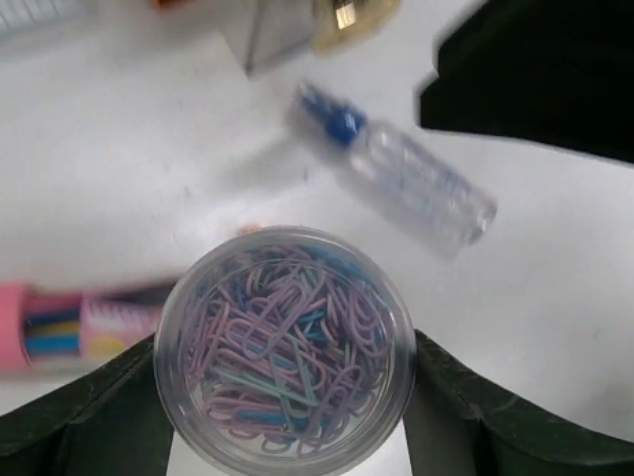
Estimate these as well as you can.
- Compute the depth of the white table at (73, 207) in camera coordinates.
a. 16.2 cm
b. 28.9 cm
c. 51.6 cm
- b
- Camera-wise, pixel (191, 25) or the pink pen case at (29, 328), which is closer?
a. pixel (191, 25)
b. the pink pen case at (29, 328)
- b
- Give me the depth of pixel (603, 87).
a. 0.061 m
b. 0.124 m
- b
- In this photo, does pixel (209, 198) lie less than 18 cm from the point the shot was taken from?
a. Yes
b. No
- b
